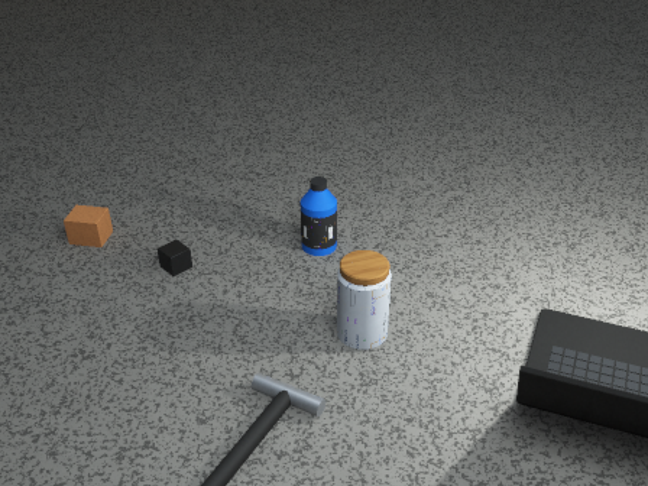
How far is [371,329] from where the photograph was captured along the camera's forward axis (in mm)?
1173

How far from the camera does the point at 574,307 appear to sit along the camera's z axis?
4.218 ft

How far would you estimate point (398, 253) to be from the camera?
1413mm

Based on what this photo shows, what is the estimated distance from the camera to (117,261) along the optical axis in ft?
4.588

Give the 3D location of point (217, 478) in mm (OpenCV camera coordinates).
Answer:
(-135, 299, 972)

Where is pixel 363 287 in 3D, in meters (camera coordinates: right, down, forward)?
(0.058, 0.065, 1.130)

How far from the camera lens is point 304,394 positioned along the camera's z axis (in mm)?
1089

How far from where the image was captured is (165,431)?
3.503 feet

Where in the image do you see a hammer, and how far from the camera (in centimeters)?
(245, 447), 101.4 centimeters

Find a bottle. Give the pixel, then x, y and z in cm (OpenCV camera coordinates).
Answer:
(318, 219), at (-0.9, -4.1, 136.2)

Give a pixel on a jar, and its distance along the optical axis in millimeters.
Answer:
[363,300], 1138 millimeters

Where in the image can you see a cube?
(174, 258)

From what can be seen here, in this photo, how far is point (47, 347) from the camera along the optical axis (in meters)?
1.210

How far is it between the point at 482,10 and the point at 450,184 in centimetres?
109.8

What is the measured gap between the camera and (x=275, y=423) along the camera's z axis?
1065 millimetres
